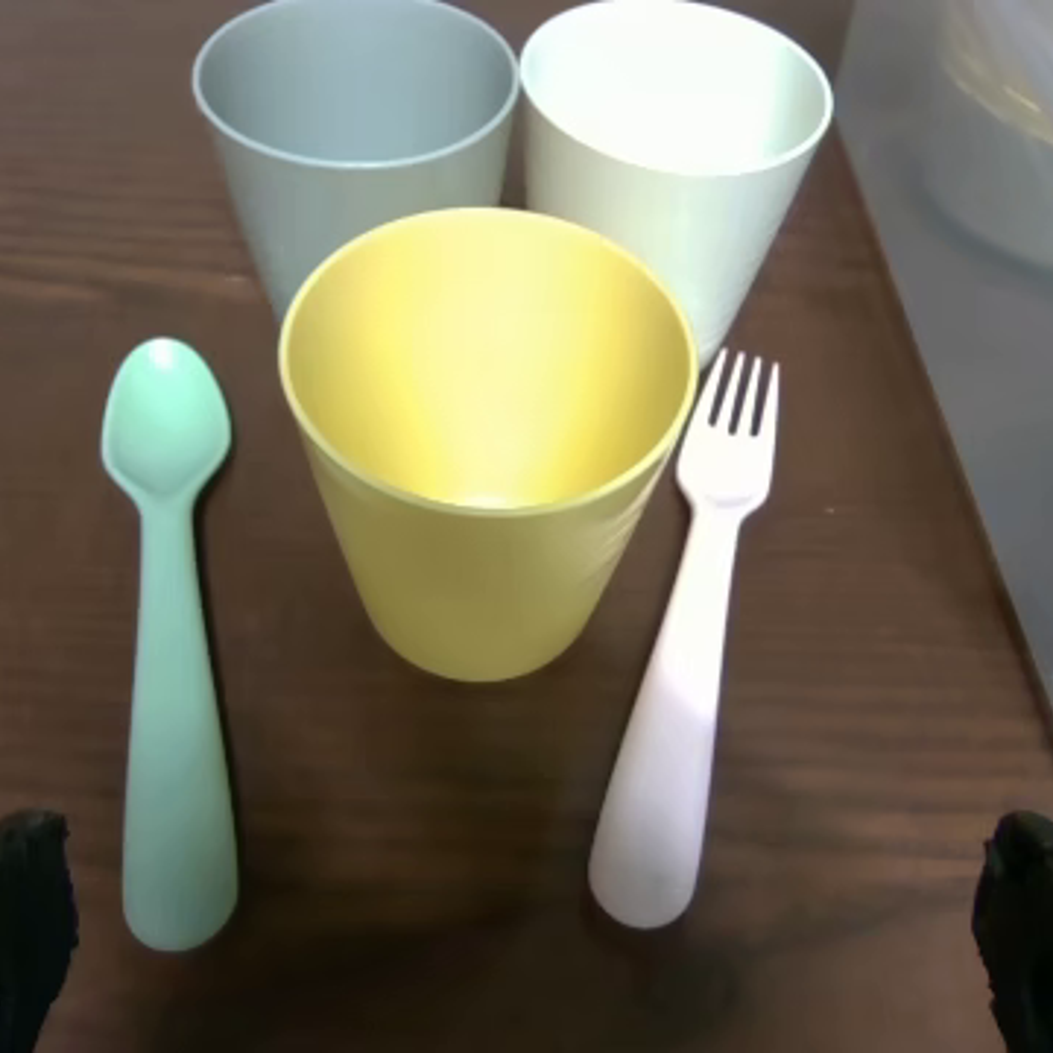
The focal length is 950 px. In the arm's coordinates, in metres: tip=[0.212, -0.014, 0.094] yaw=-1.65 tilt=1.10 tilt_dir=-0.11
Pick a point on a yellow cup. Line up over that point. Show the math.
Yellow cup: at (487, 440)
Spot straight below the gripper: (472, 1039)
Gap right in the picture ≈ -0.001 m
Gap up in the picture ≈ 0.125 m
Picture right, in the arm's axes = (cos(yaw), sin(yaw)) = (cos(-1.65), sin(-1.65)) = (-0.079, -0.997)
Picture up, in the arm's axes = (-sin(yaw), cos(yaw)) = (0.997, -0.079)
Move = gap right * picture right + gap up * picture up = -0.001 * (-0.079, -0.997) + 0.125 * (0.997, -0.079) = (0.125, -0.009) m
Target = tip + move = (0.212, -0.014) + (0.125, -0.009) = (0.337, -0.023) m
Length of the move = sqrt(0.125^2 + (-0.009)^2) = 0.125 m
Lined up already (within 0.02 m)? 0.125 >= 0.02, so no
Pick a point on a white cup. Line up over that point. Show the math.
White cup: at (674, 130)
Spot straight below the gripper: (472, 1039)
Gap right in the picture ≈ 0.048 m
Gap up in the picture ≈ 0.216 m
Picture right, in the arm's axes = (cos(yaw), sin(yaw)) = (cos(-1.65), sin(-1.65)) = (-0.079, -0.997)
Picture up, in the arm's axes = (-sin(yaw), cos(yaw)) = (0.997, -0.079)
Move = gap right * picture right + gap up * picture up = 0.048 * (-0.079, -0.997) + 0.216 * (0.997, -0.079) = (0.212, -0.065) m
Target = tip + move = (0.212, -0.014) + (0.212, -0.065) = (0.424, -0.079) m
Length of the move = sqrt(0.212^2 + (-0.065)^2) = 0.222 m
Lined up already (within 0.02 m)? 0.222 >= 0.02, so no
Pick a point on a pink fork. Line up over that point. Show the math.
Pink fork: at (685, 688)
Spot straight below the gripper: (472, 1039)
Gap right in the picture ≈ 0.046 m
Gap up in the picture ≈ 0.072 m
Picture right, in the arm's axes = (cos(yaw), sin(yaw)) = (cos(-1.65), sin(-1.65)) = (-0.079, -0.997)
Picture up, in the arm's axes = (-sin(yaw), cos(yaw)) = (0.997, -0.079)
Move = gap right * picture right + gap up * picture up = 0.046 * (-0.079, -0.997) + 0.072 * (0.997, -0.079) = (0.068, -0.052) m
Target = tip + move = (0.212, -0.014) + (0.068, -0.052) = (0.280, -0.066) m
Length of the move = sqrt(0.068^2 + (-0.052)^2) = 0.086 m
Lined up already (within 0.02 m)? 0.086 >= 0.02, so no
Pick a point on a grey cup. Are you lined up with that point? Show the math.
Grey cup: at (355, 130)
Spot straight below the gripper: (472, 1039)
Gap right in the picture ≈ -0.040 m
Gap up in the picture ≈ 0.212 m
Picture right, in the arm's axes = (cos(yaw), sin(yaw)) = (cos(-1.65), sin(-1.65)) = (-0.079, -0.997)
Picture up, in the arm's axes = (-sin(yaw), cos(yaw)) = (0.997, -0.079)
Move = gap right * picture right + gap up * picture up = -0.040 * (-0.079, -0.997) + 0.212 * (0.997, -0.079) = (0.215, 0.023) m
Target = tip + move = (0.212, -0.014) + (0.215, 0.023) = (0.427, 0.009) m
Length of the move = sqrt(0.215^2 + 0.023^2) = 0.216 m
Lined up (within 0.02 m)? 0.216 >= 0.02, so no
